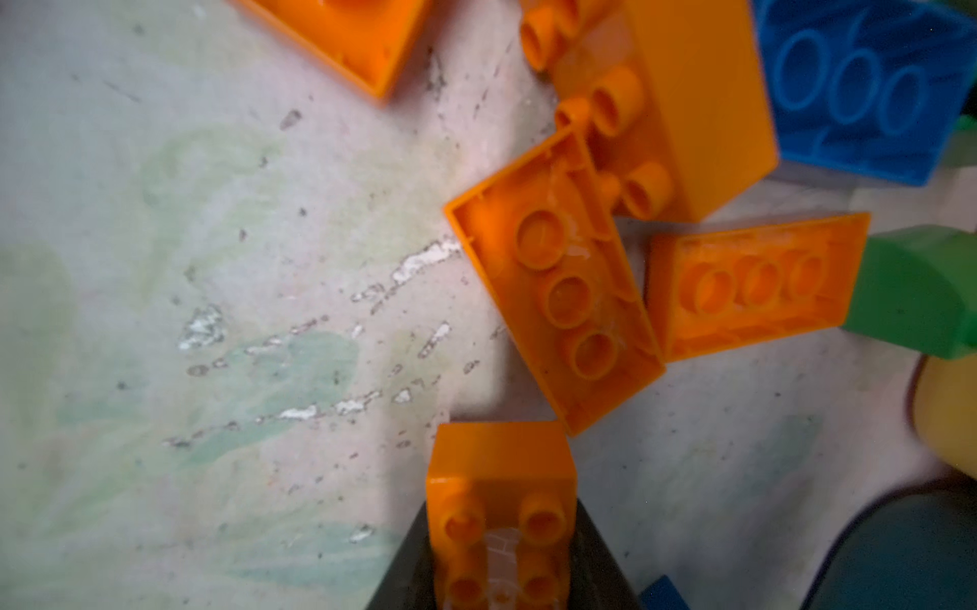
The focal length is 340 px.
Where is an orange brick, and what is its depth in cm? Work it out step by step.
Location: (534, 227)
Opposite edges: (503, 317), (624, 252)
Apparent size = sqrt((624 - 503)^2 + (317 - 252)^2) = 137 px
True size: about 3.1 cm
Distance from the camera = focal length * true size / apparent size = 340 * 3.1 / 137 = 7.7 cm
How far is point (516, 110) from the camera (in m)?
0.078
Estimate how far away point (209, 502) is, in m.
0.086
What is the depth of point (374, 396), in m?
0.089
